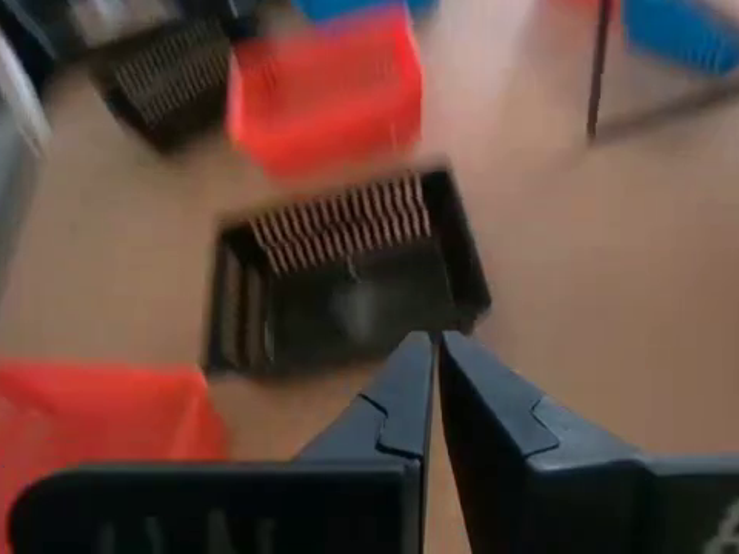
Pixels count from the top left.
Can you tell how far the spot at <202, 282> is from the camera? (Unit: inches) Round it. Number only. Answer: 14
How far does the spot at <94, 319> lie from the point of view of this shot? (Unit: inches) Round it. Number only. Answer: 14
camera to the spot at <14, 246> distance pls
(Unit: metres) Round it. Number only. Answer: 0.41
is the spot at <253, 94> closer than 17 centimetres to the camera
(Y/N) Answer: N.
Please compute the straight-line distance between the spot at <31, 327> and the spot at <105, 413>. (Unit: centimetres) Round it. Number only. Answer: 11
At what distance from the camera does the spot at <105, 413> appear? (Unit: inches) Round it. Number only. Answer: 12
